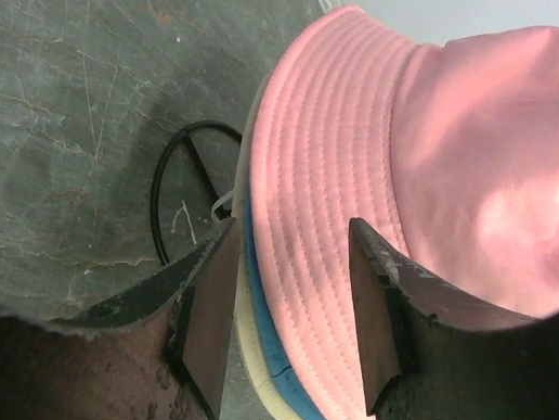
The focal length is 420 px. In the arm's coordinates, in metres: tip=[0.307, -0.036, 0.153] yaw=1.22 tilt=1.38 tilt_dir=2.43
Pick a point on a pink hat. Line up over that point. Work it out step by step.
Pink hat: at (485, 151)
Going straight down, the gripper lands at: (47, 250)
Gap right in the image ≈ 0.053 m
Gap up in the image ≈ 0.033 m
Image right, in the arm's axes = (cos(yaw), sin(yaw)) = (cos(1.22), sin(1.22)) = (0.344, 0.939)
Image up, in the arm's axes = (-sin(yaw), cos(yaw)) = (-0.939, 0.344)
Move = gap right × image right + gap up × image up = 0.053 × (0.344, 0.939) + 0.033 × (-0.939, 0.344) = (-0.013, 0.061) m
Target = tip + move = (0.307, -0.036) + (-0.013, 0.061) = (0.294, 0.025) m
Length of the move = √((-0.013)² + 0.061²) = 0.062 m
Lined up before the move (within 0.02 m)? 0.062 ≥ 0.02, so no
